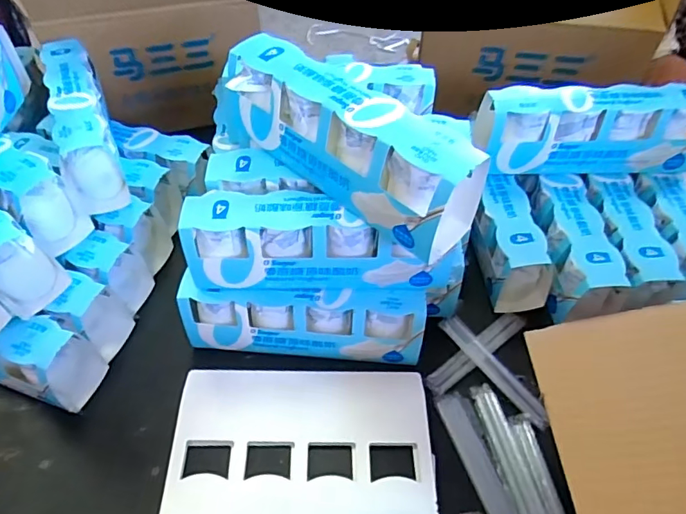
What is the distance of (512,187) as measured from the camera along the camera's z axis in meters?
0.64

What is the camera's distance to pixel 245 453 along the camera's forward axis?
519 millimetres

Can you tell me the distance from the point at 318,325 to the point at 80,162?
33.1cm

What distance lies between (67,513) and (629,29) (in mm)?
890

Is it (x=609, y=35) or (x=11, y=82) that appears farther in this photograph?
(x=609, y=35)

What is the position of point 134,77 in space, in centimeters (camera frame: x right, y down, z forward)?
(-32.6, -28.1, 76.1)

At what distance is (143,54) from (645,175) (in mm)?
722

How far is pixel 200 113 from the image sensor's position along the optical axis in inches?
31.87

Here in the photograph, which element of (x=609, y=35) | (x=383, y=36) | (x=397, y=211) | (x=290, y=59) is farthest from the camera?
(x=383, y=36)

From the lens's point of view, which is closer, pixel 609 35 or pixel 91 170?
pixel 91 170

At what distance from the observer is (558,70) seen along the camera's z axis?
0.73m

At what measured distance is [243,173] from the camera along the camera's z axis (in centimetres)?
52.0

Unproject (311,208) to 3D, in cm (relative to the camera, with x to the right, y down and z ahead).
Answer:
(-3.1, -4.7, 48.4)

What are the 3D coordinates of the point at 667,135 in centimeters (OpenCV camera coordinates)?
(38.6, -14.5, 61.3)

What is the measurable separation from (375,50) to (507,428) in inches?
89.76

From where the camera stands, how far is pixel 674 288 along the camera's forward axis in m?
0.59

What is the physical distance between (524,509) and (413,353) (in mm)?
182

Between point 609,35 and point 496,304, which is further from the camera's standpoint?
point 609,35

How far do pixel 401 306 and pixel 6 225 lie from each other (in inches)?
15.84

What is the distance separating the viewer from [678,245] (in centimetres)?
59.3

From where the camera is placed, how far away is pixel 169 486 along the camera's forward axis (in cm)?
49.2

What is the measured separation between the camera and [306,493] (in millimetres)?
496

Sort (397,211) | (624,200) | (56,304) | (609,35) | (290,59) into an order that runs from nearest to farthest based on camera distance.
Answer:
1. (397,211)
2. (290,59)
3. (56,304)
4. (624,200)
5. (609,35)
